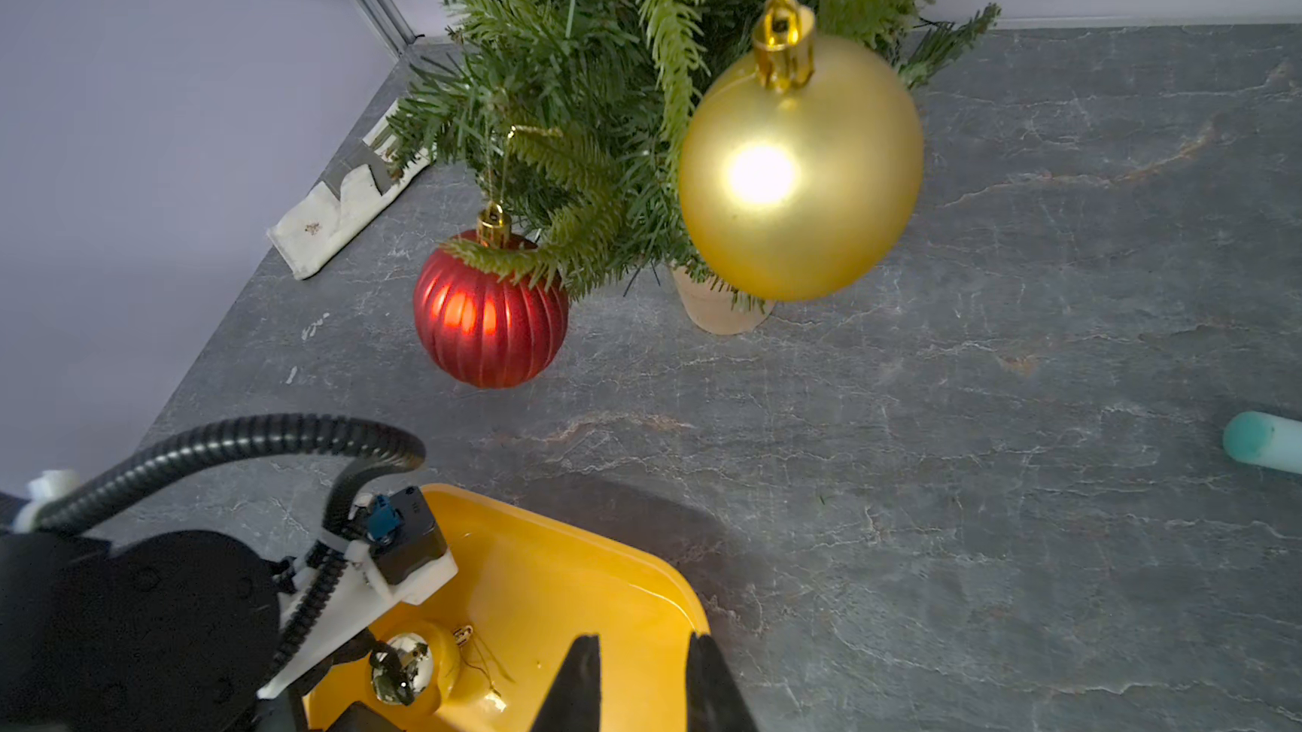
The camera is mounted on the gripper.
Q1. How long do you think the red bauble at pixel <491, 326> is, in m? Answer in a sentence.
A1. At its longest, the red bauble at pixel <491, 326> measures roughly 0.054 m.

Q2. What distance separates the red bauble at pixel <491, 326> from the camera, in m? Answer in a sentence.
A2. The red bauble at pixel <491, 326> lies at roughly 0.179 m from the camera.

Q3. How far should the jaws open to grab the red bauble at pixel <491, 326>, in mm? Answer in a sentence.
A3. To grasp the red bauble at pixel <491, 326>, the gripper must open about 38 mm.

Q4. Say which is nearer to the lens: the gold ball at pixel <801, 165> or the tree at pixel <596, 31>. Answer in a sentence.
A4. For the gold ball at pixel <801, 165> versus the tree at pixel <596, 31>, closer to the camera is the gold ball.

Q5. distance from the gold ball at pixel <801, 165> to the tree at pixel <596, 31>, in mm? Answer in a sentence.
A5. The distance of the gold ball at pixel <801, 165> from the tree at pixel <596, 31> is about 106 mm.

